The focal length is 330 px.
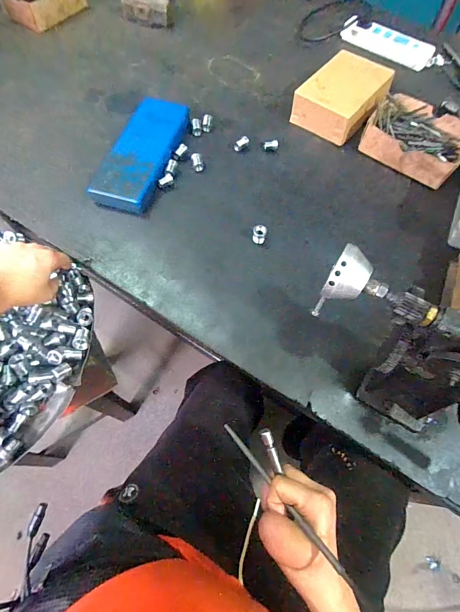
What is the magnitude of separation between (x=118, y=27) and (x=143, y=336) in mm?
794

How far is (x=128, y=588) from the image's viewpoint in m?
0.334

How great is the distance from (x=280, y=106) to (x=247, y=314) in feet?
1.495

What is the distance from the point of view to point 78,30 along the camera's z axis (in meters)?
0.762

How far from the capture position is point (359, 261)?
28.8 cm

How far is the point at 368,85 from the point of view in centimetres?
57.9

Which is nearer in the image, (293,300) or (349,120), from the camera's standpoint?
(293,300)

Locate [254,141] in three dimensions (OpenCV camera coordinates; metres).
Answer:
(0.045, -0.302, 0.601)

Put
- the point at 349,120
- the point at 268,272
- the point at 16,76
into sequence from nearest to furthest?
the point at 268,272
the point at 349,120
the point at 16,76

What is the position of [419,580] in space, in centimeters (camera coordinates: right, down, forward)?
(46.8, 67.8, 81.0)

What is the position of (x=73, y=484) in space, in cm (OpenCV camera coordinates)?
(-42.0, 47.9, 87.9)

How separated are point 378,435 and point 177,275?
338mm

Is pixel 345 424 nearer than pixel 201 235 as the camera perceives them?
Yes

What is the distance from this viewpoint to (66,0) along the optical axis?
73.8 centimetres

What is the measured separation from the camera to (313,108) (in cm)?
59.7

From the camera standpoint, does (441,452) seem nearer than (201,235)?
Yes

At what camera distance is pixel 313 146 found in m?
0.608

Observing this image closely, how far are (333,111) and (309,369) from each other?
460mm

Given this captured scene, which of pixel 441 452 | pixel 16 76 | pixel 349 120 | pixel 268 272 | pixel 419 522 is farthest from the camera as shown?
pixel 419 522

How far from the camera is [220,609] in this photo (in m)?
0.323

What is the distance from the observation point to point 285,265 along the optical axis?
1.639 feet

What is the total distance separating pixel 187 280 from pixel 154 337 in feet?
1.945

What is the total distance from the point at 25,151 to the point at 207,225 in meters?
0.356
